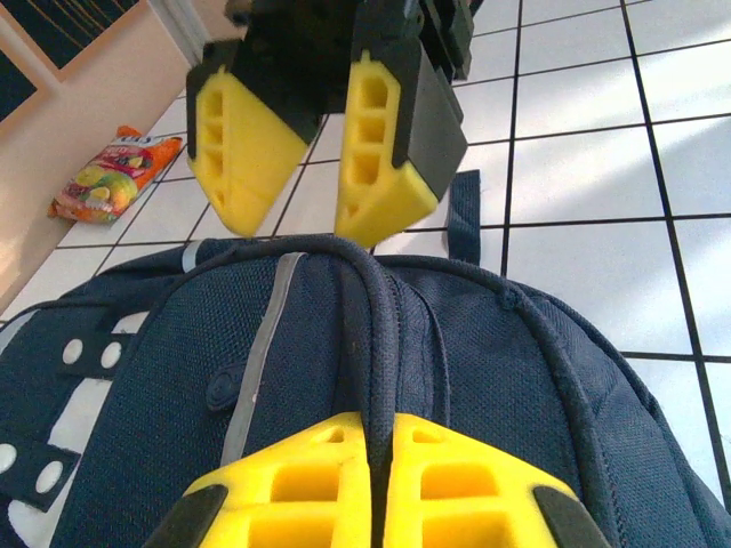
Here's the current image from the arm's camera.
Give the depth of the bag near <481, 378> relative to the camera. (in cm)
10.8
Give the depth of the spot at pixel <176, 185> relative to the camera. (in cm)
51.6
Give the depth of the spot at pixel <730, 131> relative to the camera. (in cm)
31.4
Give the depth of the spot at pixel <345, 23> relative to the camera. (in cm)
16.4
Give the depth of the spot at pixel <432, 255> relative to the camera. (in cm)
33.1
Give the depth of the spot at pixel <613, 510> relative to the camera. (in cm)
8.7
